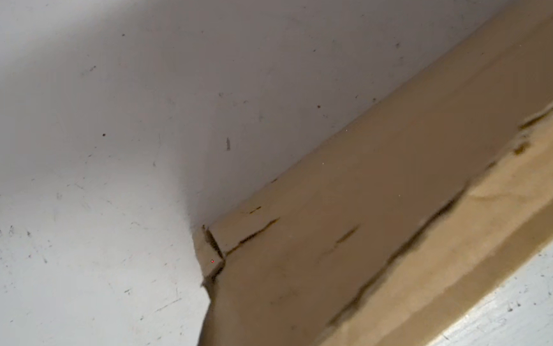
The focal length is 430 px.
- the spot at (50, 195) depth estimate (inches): 10.6
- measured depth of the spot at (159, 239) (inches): 11.0
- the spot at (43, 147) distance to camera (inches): 10.6
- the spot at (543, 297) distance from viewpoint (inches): 12.7
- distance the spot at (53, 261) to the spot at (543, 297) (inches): 12.9
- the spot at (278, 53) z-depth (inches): 11.9
